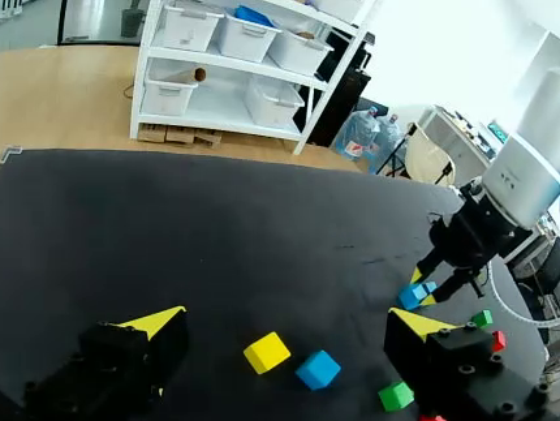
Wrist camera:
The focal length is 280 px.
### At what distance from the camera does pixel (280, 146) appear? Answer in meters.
1.913m

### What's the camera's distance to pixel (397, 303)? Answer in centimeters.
37.7cm

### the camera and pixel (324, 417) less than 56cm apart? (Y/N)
Y

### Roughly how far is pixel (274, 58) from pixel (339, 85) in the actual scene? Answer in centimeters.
53.5cm

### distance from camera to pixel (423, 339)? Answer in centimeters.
7.2cm

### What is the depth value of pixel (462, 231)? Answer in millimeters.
280mm

